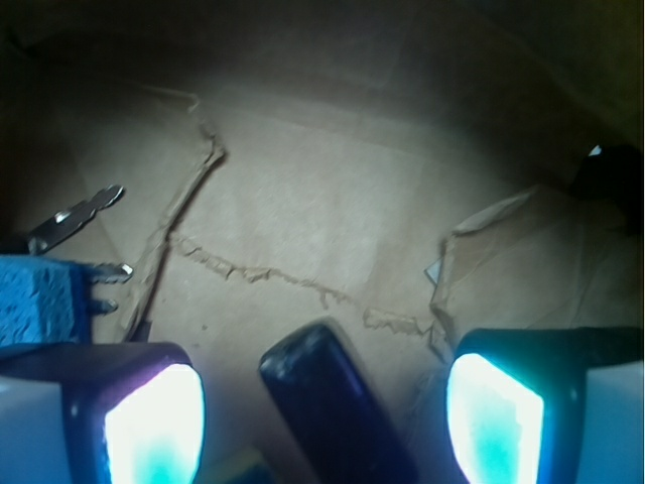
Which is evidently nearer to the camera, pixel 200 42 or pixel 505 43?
pixel 505 43

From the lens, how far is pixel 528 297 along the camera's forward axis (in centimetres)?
12.0

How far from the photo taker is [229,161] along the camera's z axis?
13.0 centimetres

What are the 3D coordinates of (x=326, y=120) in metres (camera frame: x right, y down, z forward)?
(0.008, -0.050, 0.132)

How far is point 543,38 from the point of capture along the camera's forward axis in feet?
0.276

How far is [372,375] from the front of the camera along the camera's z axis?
0.388 ft

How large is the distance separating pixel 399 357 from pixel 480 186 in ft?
0.241

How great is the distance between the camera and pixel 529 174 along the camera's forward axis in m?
0.127

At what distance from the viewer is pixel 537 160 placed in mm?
126

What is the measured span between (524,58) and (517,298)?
0.084 metres

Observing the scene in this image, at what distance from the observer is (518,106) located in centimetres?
12.0

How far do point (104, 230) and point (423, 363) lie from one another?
128 millimetres

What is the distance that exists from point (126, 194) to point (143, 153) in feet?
0.057

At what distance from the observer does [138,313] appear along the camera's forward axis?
0.113m

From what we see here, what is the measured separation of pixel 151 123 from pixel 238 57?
0.043 m

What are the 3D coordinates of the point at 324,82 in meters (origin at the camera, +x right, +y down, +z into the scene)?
(0.007, -0.064, 0.128)

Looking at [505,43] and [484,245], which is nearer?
[505,43]

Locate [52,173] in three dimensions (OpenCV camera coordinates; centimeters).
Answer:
(-10.1, -2.9, 12.6)

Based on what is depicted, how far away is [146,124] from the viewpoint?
129 millimetres
